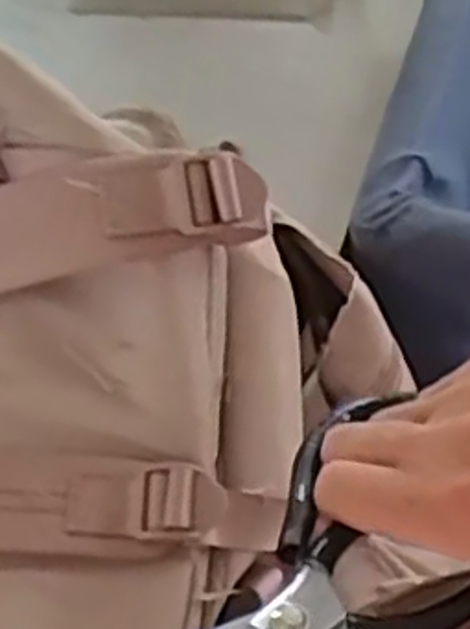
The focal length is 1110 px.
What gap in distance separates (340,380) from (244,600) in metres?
0.131

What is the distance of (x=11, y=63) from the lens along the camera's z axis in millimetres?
485

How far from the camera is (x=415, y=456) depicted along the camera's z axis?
1.127ft

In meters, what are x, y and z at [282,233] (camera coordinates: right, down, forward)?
(0.027, -0.045, 0.624)

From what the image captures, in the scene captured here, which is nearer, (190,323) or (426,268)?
(190,323)

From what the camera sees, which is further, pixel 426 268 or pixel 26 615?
pixel 426 268

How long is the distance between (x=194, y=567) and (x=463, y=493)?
0.604ft

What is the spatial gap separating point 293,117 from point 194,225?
37.6cm

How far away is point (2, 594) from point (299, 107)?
46.5 cm

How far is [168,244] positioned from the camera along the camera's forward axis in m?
0.470

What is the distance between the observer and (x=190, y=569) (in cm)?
47.9

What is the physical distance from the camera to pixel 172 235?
1.536 ft

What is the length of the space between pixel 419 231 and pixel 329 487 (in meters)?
0.344

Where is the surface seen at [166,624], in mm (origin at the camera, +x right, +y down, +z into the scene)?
(-29, 133, 472)

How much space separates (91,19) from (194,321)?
0.417 metres

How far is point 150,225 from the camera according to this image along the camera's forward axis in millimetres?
469

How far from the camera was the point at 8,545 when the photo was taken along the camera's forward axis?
0.476 m

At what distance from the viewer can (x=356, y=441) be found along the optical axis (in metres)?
0.364

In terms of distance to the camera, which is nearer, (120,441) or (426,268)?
(120,441)

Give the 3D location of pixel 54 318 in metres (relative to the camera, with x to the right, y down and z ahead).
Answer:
(-0.081, 0.002, 0.511)

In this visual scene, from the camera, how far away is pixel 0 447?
0.497 m
